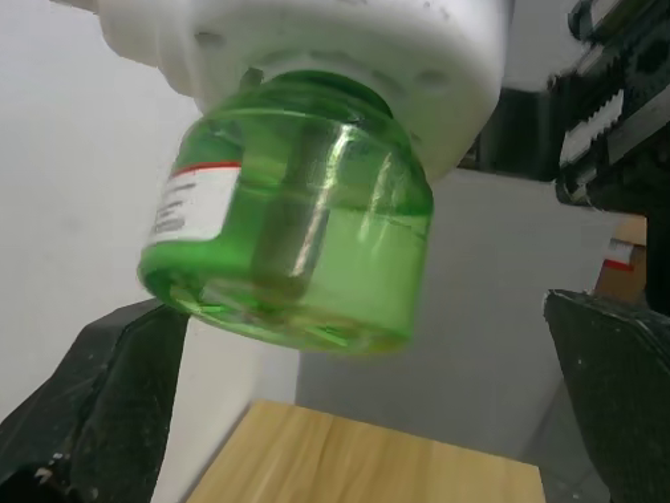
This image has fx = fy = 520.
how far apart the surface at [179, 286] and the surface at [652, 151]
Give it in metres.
0.091 metres
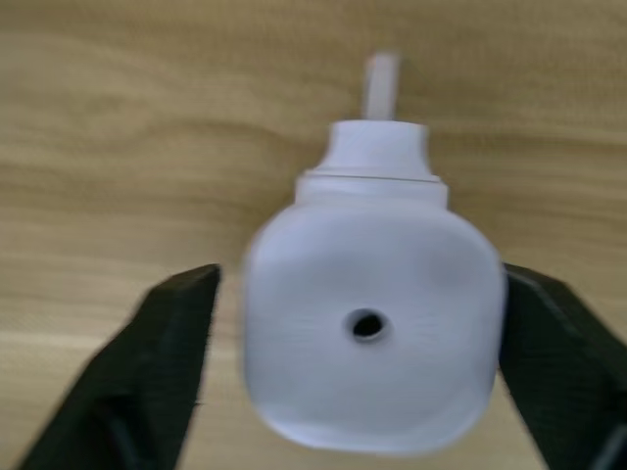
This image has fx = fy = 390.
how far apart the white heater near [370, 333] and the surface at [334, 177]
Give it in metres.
0.033 metres
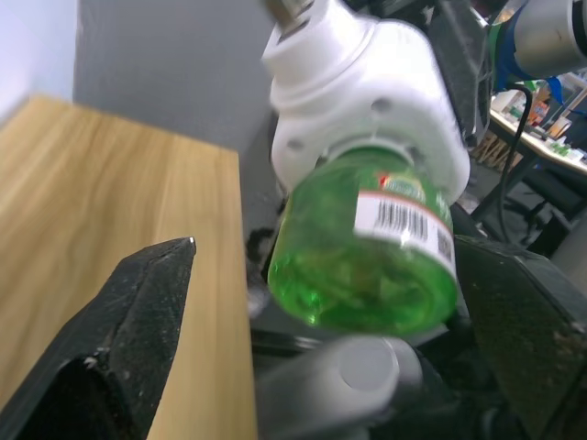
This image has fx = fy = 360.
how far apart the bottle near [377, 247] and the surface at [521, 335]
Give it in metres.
0.033 metres
